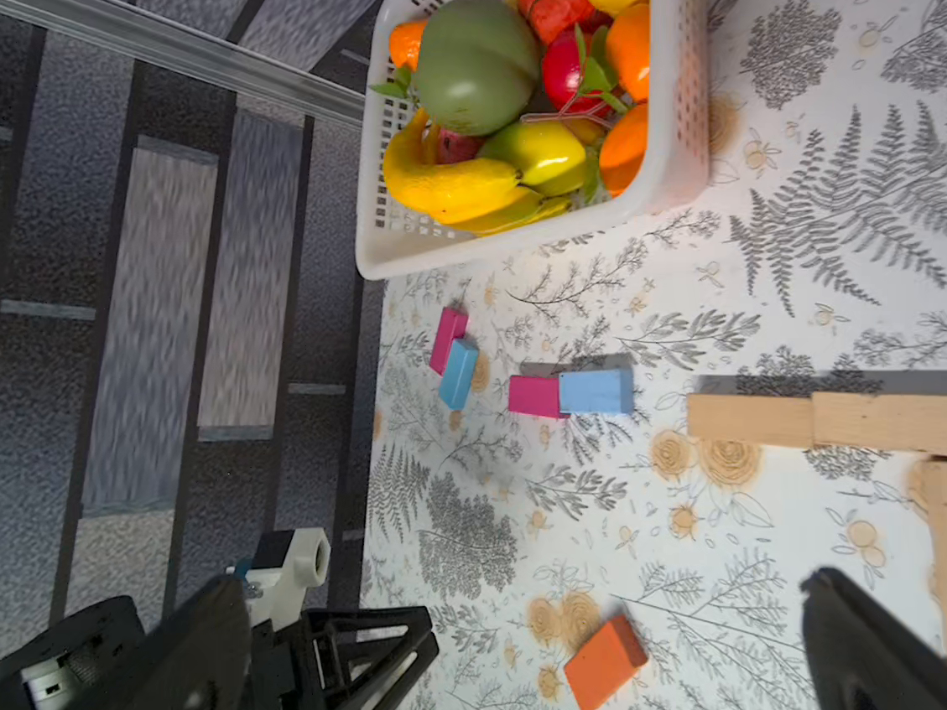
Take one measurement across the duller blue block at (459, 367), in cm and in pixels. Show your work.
Actual span: about 6.1 cm
Edges: (449, 408), (466, 343)
Apparent span = sqrt((466 - 449)^2 + (408 - 343)^2) = 67 px
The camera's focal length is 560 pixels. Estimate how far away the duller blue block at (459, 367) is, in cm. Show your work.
Depth = focal length * actual span / apparent span = 560 * 6.1 / 67 = 51.0 cm
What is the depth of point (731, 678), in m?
0.323
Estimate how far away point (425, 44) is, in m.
0.438
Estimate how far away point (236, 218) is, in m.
0.671
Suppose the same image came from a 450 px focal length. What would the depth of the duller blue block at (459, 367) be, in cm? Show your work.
Depth = focal length * actual span / apparent span = 450 * 6.1 / 67 = 41.0 cm
